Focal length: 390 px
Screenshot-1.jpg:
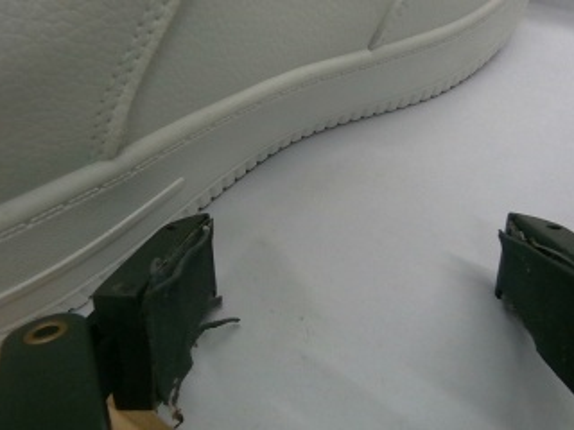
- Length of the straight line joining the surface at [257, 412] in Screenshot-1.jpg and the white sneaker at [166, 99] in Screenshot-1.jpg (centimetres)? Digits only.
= 7.4
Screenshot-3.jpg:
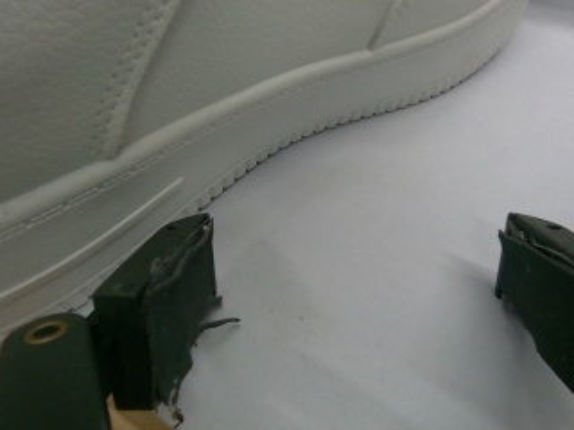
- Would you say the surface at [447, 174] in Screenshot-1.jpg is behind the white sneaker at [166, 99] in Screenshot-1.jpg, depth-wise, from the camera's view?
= Yes.
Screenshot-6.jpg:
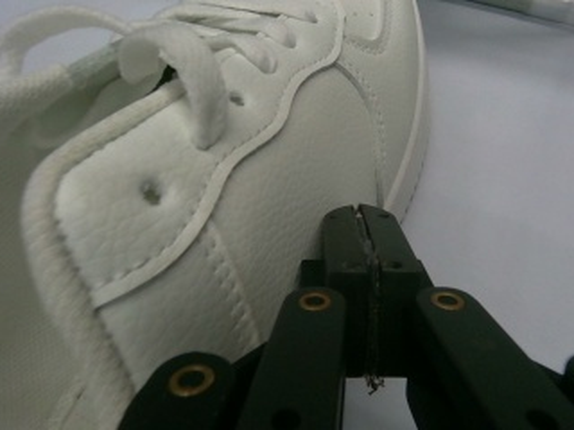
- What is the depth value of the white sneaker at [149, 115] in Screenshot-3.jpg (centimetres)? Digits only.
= 9.2
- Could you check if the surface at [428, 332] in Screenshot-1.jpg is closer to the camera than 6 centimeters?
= No.
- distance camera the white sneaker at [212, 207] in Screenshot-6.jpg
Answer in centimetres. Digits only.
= 8.1
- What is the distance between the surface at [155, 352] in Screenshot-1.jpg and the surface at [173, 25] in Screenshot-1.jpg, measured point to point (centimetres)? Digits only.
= 6.2
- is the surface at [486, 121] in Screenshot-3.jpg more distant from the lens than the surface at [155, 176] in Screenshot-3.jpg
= Yes.
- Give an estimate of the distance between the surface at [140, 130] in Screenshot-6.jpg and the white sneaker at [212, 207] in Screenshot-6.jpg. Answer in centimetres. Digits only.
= 2.1
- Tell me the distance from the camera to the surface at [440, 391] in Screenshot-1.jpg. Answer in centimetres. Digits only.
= 8.7
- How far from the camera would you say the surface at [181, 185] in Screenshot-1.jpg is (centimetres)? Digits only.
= 11.0
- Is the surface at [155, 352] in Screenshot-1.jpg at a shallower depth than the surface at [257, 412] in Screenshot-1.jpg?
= Yes.
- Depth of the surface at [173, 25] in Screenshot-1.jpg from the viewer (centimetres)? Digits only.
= 8.1
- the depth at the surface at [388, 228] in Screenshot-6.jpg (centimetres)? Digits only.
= 9.3
